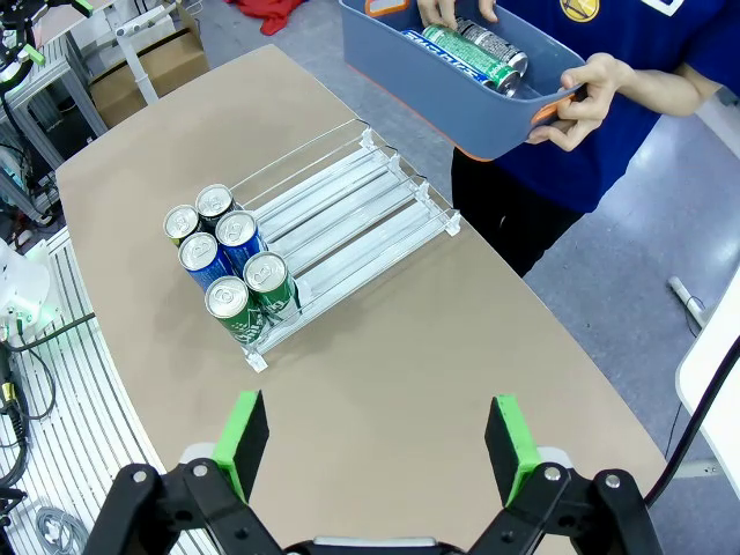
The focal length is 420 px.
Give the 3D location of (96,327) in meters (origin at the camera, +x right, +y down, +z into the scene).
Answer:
(-0.557, 0.082, 0.719)

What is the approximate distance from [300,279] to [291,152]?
258 millimetres

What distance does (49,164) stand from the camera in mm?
1554

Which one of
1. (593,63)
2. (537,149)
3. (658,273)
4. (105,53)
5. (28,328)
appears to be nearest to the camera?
(593,63)

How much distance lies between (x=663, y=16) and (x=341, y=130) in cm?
57.5

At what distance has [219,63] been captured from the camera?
2097 millimetres

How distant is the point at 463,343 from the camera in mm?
576

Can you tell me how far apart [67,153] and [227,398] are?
194.9cm

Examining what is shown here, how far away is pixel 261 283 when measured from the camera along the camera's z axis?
0.46 meters

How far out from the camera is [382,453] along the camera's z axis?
20.33 inches

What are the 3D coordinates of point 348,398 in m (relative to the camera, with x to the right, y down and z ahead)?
(-0.028, 0.149, 0.546)

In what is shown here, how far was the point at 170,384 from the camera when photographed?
551 mm

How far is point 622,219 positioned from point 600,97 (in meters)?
1.64

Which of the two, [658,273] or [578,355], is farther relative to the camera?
[658,273]

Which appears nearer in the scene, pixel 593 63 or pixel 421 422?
pixel 593 63

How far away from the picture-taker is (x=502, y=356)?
568 mm

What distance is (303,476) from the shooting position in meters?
0.51

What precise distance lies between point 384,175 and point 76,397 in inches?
28.86

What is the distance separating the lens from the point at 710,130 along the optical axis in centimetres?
201.5

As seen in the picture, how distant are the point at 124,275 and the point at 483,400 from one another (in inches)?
23.75

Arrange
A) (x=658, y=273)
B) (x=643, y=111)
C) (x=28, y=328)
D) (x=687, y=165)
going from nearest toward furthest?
1. (x=643, y=111)
2. (x=28, y=328)
3. (x=658, y=273)
4. (x=687, y=165)

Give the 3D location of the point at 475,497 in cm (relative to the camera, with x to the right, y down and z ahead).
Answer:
(14.0, 27.8, 49.0)

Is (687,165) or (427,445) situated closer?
(427,445)
